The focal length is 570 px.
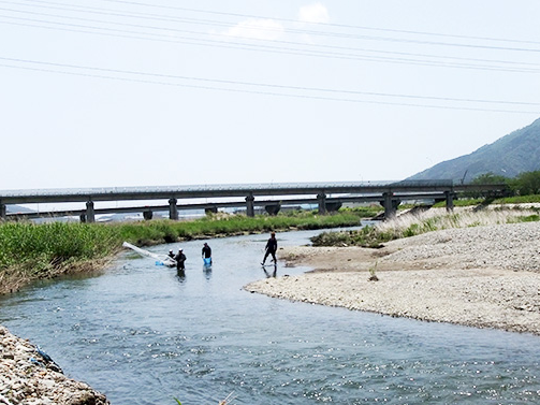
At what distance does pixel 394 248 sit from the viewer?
127 feet

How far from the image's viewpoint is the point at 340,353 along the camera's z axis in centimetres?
1443

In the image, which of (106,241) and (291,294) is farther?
(106,241)

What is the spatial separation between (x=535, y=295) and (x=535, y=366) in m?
6.87

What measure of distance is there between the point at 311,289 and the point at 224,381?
40.4ft

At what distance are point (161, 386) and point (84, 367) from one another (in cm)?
286

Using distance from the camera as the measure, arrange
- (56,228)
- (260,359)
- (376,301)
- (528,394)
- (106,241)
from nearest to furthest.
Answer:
(528,394) → (260,359) → (376,301) → (56,228) → (106,241)

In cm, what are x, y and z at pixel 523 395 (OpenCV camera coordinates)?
(492, 375, 1088)

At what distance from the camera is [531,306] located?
58.4ft

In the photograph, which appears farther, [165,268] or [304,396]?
[165,268]

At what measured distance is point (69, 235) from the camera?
39.3 metres

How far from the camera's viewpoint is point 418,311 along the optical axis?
19.2 metres

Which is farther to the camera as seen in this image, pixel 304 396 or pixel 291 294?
pixel 291 294

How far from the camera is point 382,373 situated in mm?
12762

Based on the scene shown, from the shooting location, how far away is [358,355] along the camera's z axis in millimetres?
14257

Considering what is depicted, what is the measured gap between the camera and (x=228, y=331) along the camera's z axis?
58.3ft

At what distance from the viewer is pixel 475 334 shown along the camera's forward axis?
15877 mm

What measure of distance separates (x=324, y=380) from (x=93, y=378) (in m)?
5.36

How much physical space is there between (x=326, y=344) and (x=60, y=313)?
11801 mm

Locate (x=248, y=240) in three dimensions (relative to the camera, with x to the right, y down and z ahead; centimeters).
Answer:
(-266, 469, 7032)

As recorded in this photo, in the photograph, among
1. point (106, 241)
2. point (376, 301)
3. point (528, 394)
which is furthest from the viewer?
point (106, 241)

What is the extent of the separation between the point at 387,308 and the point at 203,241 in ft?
184

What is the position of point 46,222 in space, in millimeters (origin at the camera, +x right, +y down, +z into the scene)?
(-16299, 1504, 41457)
